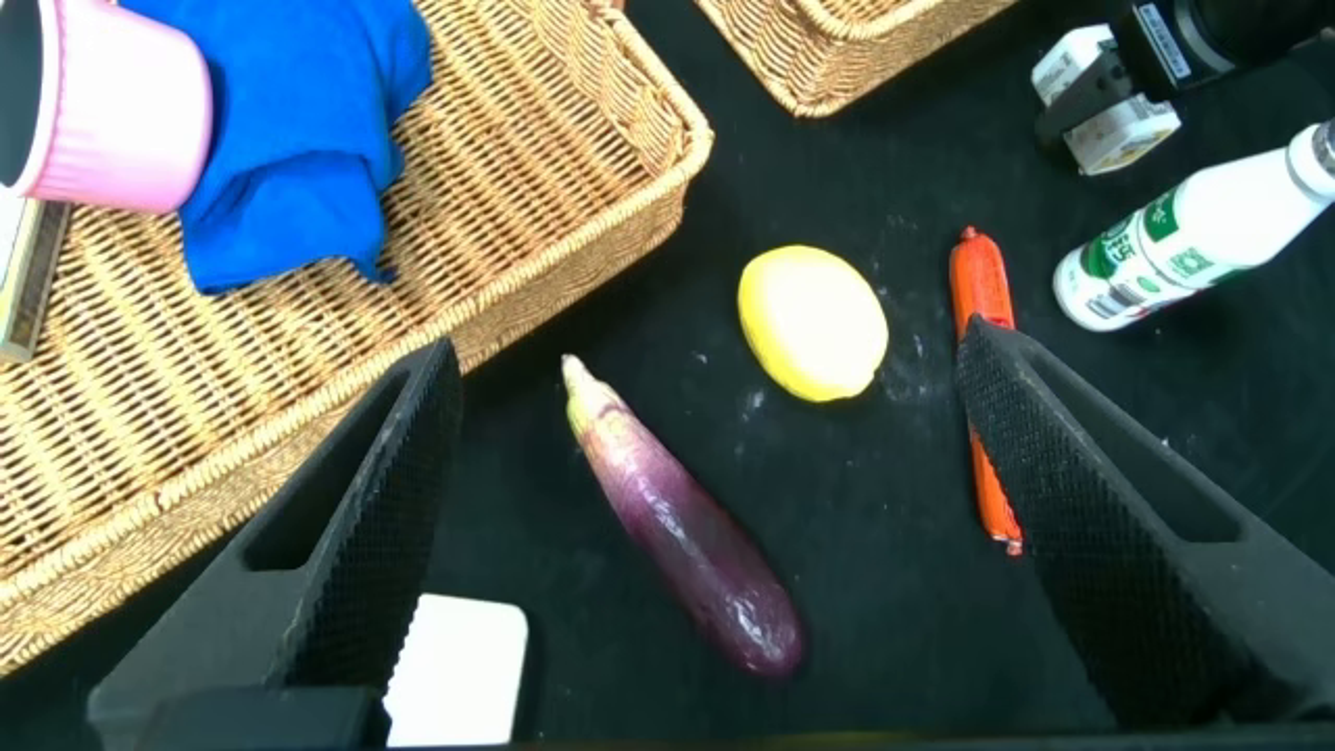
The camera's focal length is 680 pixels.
the depth at the eggplant located at column 683, row 530? That's 29.1 cm.
need width of the eggplant located at column 683, row 530 Around 3.6 cm, I'd say.
Length of the eggplant located at column 683, row 530 (longest side)? It comes to about 16.2 cm.
